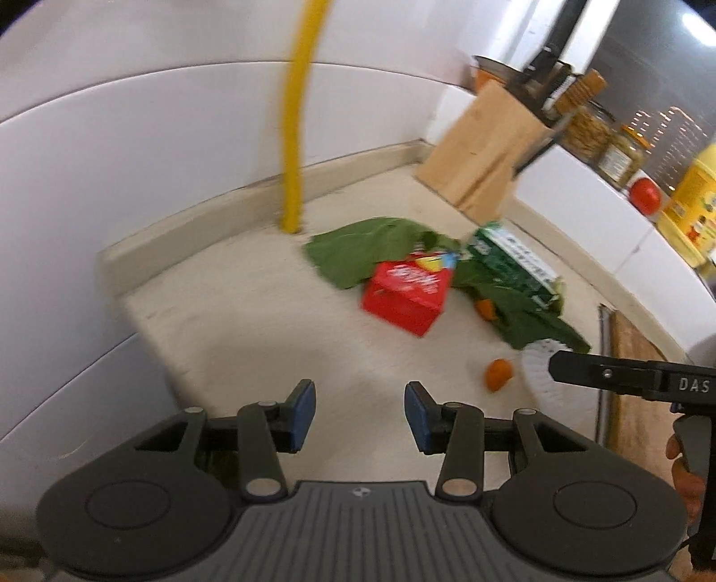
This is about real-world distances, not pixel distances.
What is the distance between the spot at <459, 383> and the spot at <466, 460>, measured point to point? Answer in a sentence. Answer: A string stretched from the spot at <459, 383> to the spot at <466, 460> would measure 22.3 centimeters.
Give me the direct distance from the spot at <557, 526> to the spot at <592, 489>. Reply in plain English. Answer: Straight-line distance, the spot at <557, 526> to the spot at <592, 489>: 1.4 centimeters.
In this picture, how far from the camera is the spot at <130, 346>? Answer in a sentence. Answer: In camera coordinates, the spot at <130, 346> has a depth of 28.8 centimeters.
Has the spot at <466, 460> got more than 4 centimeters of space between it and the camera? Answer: Yes
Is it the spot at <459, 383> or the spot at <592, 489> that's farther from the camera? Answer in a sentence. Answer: From the camera's viewpoint, the farther of the spot at <459, 383> and the spot at <592, 489> is the spot at <459, 383>.
